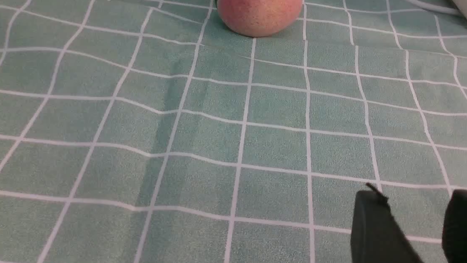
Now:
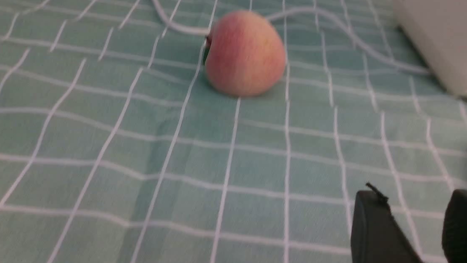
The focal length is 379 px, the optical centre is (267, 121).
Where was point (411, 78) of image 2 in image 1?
[436, 17]
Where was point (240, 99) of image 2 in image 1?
[255, 39]
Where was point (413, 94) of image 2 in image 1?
[438, 32]
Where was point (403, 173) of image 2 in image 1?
[429, 110]
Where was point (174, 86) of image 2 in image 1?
[186, 26]
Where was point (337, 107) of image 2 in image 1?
[358, 46]
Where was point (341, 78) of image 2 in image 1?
[362, 17]
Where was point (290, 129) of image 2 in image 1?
[309, 67]
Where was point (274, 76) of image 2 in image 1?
[291, 14]
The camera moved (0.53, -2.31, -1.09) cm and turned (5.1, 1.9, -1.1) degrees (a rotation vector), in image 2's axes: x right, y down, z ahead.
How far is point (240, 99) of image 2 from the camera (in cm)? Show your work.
Match in image 1: (255, 39)
Lens distortion: small
Corrected for the turn = (255, 39) rotated by (-5.1, -1.9, 1.1) degrees = (244, 73)
Parallax in y = 73 - 99 = -26 px
Pixels from centre = 73 - 121 = -48 px
Depth = (focal length * move down - pixels from centre * move ahead) / parallax = (379 * (-2.31) - (-48) * (-1.09)) / (-26) = (-875.49 - 52.32) / (-26) = -927.81 / (-26) = 35.7 cm
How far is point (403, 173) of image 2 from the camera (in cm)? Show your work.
Match in image 1: (429, 110)
Lens distortion: small
Corrected for the turn = (429, 110) rotated by (-5.1, -1.9, 1.1) degrees = (414, 147)
Parallax in y = 147 - 173 = -26 px
Pixels from centre = 147 - 121 = 26 px
Depth = (focal length * move down - pixels from centre * move ahead) / parallax = (379 * (-2.31) - 26 * (-1.09)) / (-26) = (-875.49 - (-28.34)) / (-26) = -847.15 / (-26) = 32.6 cm
